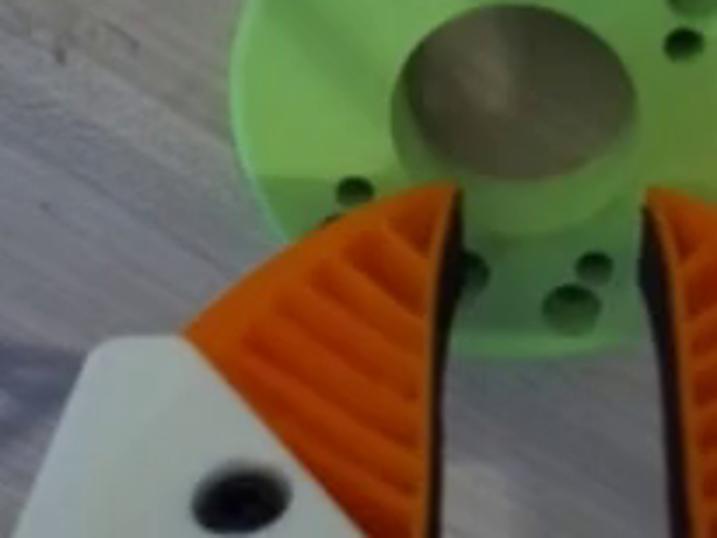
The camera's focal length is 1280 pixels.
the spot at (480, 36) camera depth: 8.0 in
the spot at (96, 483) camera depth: 6.0 in
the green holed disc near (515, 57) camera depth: 8.0 in
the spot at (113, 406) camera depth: 6.4 in
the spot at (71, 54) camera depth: 8.8 in
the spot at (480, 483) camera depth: 10.0 in
